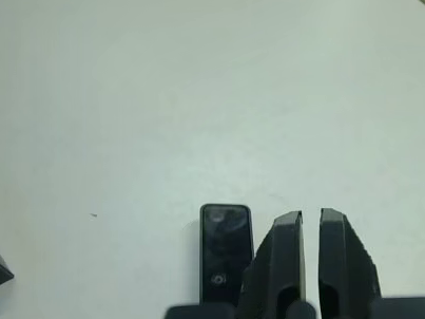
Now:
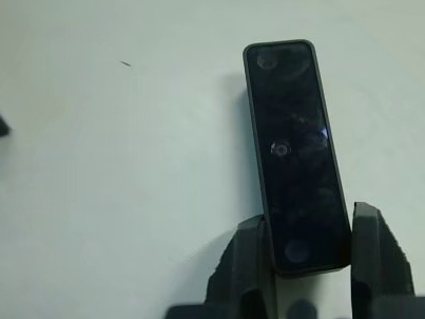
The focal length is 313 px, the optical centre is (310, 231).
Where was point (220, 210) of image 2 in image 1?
[149, 313]
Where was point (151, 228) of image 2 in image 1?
out of view
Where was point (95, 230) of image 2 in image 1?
out of view
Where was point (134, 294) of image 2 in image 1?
out of view
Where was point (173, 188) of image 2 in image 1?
[117, 303]
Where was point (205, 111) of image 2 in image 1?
[139, 249]
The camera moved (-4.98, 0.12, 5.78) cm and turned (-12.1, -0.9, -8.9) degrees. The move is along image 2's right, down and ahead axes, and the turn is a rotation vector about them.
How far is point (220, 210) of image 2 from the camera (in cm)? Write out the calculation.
In image 1: (149, 313)
Lens distortion: small
Without the rotation = (149, 313) rotated by (12.1, 0.9, 8.9) degrees = (154, 221)
Shift in x = 154 − 220 = -66 px
Pixels from centre = 154 − 310 = -156 px
Depth = (focal length × move right − pixels from centre × move ahead) ÷ shift = (313 × (-4.98) − (-156) × 5.78) ÷ (-66) = (-1558.74 − (-901.68)) ÷ (-66) = -657.06 ÷ (-66) = 10.0 cm
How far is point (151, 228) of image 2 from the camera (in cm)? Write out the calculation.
In image 1: out of view, so can't triangulate
Estimated depth ≈ 9.0 cm
